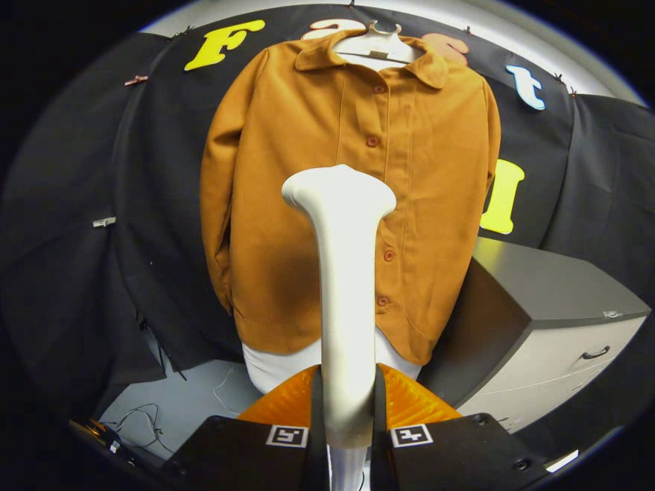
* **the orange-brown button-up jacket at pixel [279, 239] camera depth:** 33.0 cm
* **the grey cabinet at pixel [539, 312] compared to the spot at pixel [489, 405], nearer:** the grey cabinet at pixel [539, 312]
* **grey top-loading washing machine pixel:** not in view
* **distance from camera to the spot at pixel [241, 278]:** 34.9 cm
